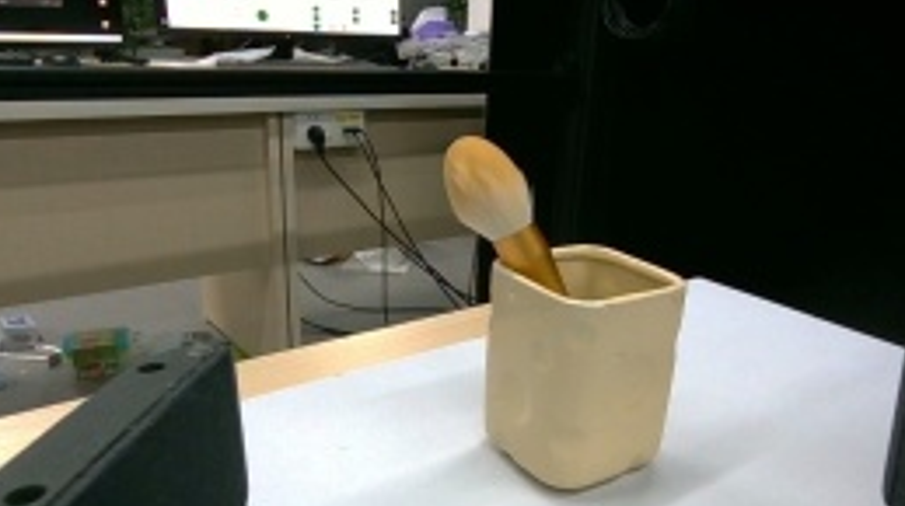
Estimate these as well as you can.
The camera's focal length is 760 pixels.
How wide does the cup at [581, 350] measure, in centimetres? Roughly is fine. 10 centimetres, roughly.
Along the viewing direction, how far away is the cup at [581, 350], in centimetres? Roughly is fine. 36 centimetres.
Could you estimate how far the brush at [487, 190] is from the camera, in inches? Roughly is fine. It's roughly 15 inches from the lens.
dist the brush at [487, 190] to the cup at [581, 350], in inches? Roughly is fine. Estimated: 4 inches.
